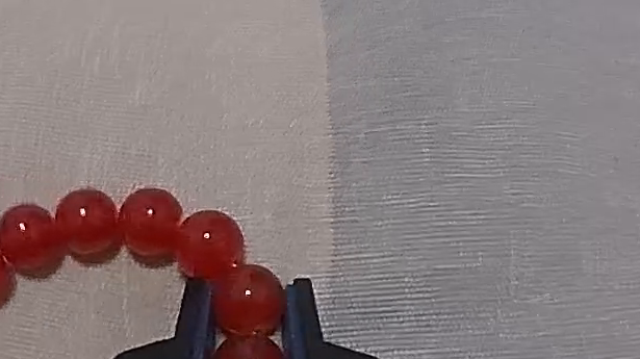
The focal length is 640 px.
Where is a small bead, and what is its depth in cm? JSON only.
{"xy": [211, 242], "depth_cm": 12.2}
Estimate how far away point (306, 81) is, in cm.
15.0
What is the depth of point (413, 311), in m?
0.12
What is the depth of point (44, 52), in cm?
15.7
